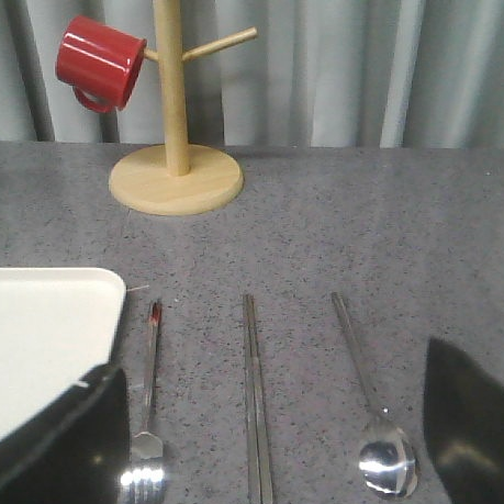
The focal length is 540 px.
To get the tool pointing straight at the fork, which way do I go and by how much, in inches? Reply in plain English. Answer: The horizontal and vertical correction to target the fork is 3.1 inches to the left and 6.7 inches down.
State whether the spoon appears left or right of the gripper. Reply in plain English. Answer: The side of the gripper that the spoon is on is the right.
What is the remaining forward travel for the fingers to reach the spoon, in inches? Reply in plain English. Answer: The forward distance from the fingertips along the approach axis to the spoon is 6.9 inches.
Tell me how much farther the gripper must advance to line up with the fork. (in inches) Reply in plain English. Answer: Projected onto the approach axis, the distance from the fingertips to the fork comes to 6.3 inches.
